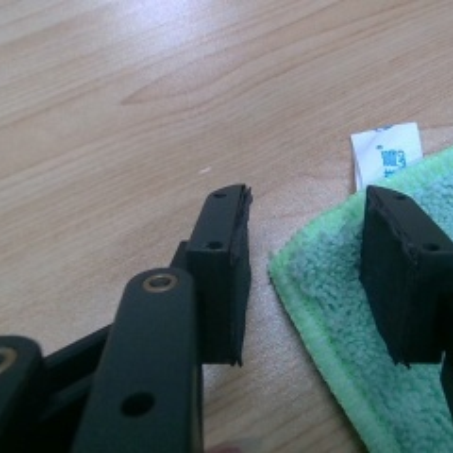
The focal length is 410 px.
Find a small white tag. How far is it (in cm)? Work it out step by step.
Location: (385, 146)
Edge pixels: (355, 162), (419, 146)
Apparent size = √((419 - 355)² + (162 - 146)²) = 66 px
True size ≈ 2.1 cm
Depth = focal length × true size / apparent size = 410 × 2.1 / 66 = 13.0 cm
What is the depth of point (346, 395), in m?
0.090
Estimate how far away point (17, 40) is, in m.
0.144
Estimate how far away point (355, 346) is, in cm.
9.1
